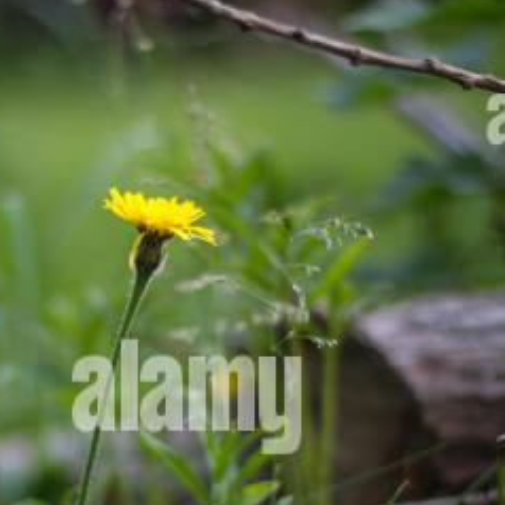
> Would you say the yellow flower at (158, 217) is behind the spot at (491, 338), depth-wise, from the camera's view?
Options: Yes | No
No
> need distance the spot at (463, 395) to the yellow flower at (158, 217)
Options: 0.097 m | 0.427 m | 0.046 m | 0.203 m
0.203 m
> I'd like the distance from the camera to the spot at (363, 457).
Options: 6.145 m | 0.686 m | 2.960 m | 1.425 m
0.686 m
> In this picture, how far from the camera is the spot at (427, 402)?
Options: 1.331 m | 0.621 m
0.621 m
> Tell me the distance from the camera to the spot at (463, 395).
Options: 1.310 m | 0.622 m
0.622 m
> Between the spot at (491, 338) and the spot at (363, 457), what's the distance?
Options: 0.084 m | 0.053 m | 0.021 m | 0.033 m
0.084 m
